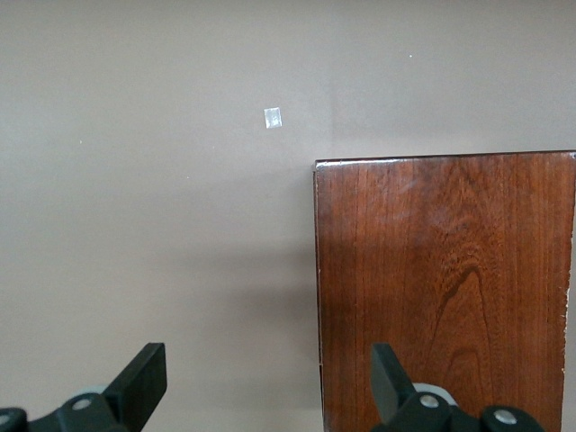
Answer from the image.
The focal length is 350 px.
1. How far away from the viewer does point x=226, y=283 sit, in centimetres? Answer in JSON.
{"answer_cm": 57.5}
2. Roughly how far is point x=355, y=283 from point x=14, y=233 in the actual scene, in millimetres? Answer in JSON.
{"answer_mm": 571}
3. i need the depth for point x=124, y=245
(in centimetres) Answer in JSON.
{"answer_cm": 57.3}
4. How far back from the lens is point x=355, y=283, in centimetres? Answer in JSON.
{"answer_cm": 35.9}
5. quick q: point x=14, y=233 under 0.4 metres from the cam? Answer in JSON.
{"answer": false}
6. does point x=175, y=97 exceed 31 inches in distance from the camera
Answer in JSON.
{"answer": false}
